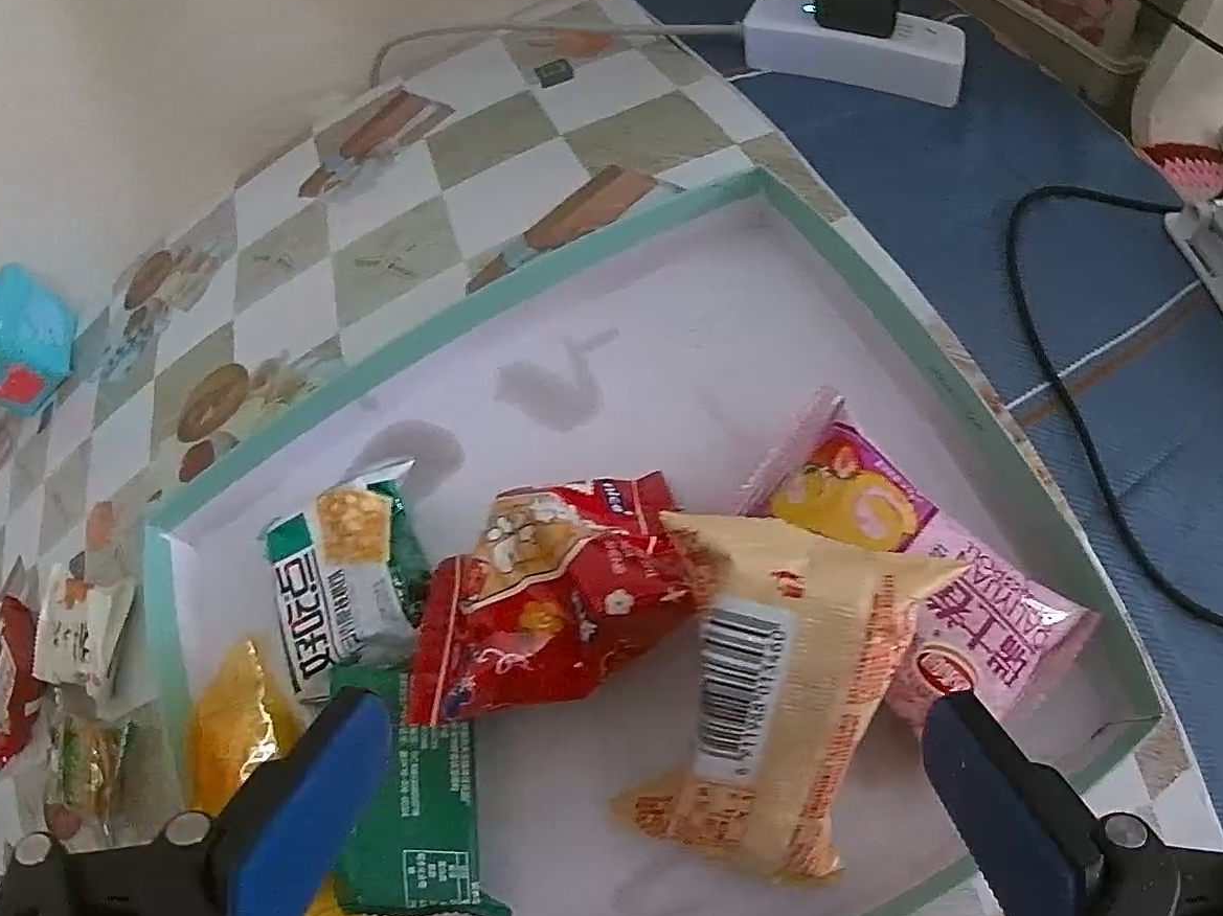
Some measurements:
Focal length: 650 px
**Question:** Suppose the camera sits at the origin with axes x right, y down, z forward. Where, in centimeters, is the barcode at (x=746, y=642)?
**Answer:** (1.9, 2.7, 12.4)

**Question:** x, y, z in centimeters of the power strip relative to the camera (x right, y down, z forward)?
**Answer:** (13.2, -21.7, 24.1)

